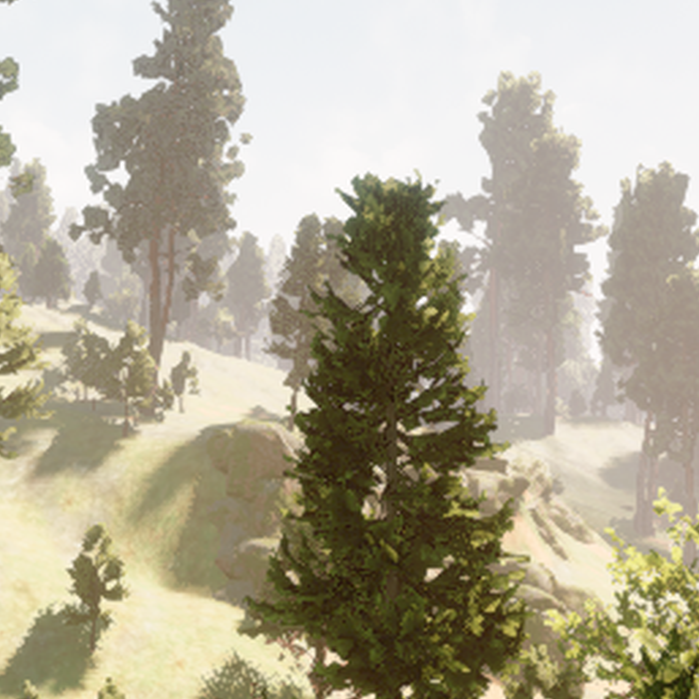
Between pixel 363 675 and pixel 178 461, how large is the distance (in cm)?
3825

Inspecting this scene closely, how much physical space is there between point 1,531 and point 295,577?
1825cm

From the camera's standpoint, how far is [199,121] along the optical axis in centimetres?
7509

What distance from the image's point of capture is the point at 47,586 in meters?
47.7

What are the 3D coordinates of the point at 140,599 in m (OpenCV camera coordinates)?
(-12.14, 14.03, 49.58)

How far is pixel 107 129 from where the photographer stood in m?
72.3

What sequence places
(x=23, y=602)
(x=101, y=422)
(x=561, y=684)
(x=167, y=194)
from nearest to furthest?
(x=561, y=684)
(x=23, y=602)
(x=101, y=422)
(x=167, y=194)

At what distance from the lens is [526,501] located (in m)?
76.1

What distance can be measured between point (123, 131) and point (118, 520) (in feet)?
114

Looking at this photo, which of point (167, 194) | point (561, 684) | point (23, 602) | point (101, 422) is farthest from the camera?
point (167, 194)

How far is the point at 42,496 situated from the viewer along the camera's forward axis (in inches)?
2291

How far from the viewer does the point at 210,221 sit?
252 feet

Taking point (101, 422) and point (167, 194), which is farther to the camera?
point (167, 194)

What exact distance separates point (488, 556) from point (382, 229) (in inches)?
378

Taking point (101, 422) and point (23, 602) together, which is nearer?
point (23, 602)

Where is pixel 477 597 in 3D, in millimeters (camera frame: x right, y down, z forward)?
(2951, 6214, 24440)

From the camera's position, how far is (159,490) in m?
58.8

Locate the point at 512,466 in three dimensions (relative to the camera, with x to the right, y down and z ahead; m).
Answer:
(13.15, 9.70, 82.27)

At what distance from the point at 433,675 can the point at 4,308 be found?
126 ft

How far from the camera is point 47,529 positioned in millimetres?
55460

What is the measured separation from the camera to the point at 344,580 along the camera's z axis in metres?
24.1

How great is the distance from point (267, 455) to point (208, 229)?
90.7ft
